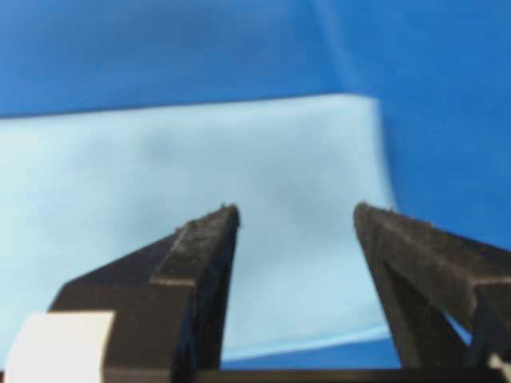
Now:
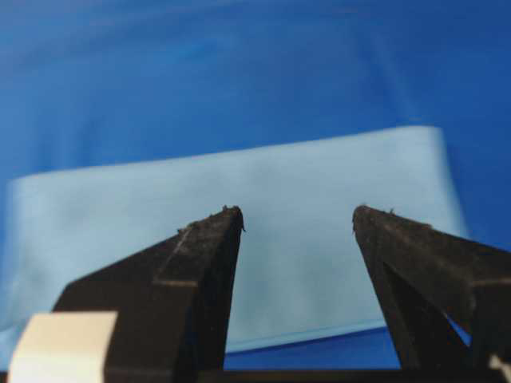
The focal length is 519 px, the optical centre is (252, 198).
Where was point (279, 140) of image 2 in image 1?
[200, 98]
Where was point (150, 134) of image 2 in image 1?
[33, 74]
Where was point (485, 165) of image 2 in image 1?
[437, 155]
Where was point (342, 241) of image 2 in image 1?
[265, 244]
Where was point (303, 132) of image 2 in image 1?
[231, 91]
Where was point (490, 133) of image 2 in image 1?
[449, 113]
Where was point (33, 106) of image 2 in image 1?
out of view
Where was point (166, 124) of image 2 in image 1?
[55, 61]
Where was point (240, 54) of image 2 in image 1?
out of view
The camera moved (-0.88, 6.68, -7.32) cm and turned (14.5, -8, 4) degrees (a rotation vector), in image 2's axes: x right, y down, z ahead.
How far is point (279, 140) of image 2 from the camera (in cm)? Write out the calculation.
Match in image 1: (200, 98)
Lens distortion: small
Corrected for the turn = (200, 98) rotated by (-14.5, 8, -4) degrees = (271, 232)
Disparity in y = 232 − 140 = 92 px
Pixels from centre = 232 − 198 = 34 px
Depth = (focal length × move down − pixels from centre × move ahead) ÷ disparity = (519 × 6.68 − 34 × (-7.32)) ÷ 92 = (3466.92 − (-248.88)) ÷ 92 = 3715.8 ÷ 92 = 40.4 cm
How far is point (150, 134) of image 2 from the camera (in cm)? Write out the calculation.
Match in image 1: (33, 74)
Lens distortion: small
Corrected for the turn = (33, 74) rotated by (-14.5, 8, -4) degrees = (115, 222)
Disparity in y = 222 − 134 = 88 px
Pixels from centre = 222 − 198 = 24 px
Depth = (focal length × move down − pixels from centre × move ahead) ÷ disparity = (519 × 6.68 − 24 × (-7.32)) ÷ 88 = (3466.92 − (-175.68)) ÷ 88 = 3642.6 ÷ 88 = 41.4 cm
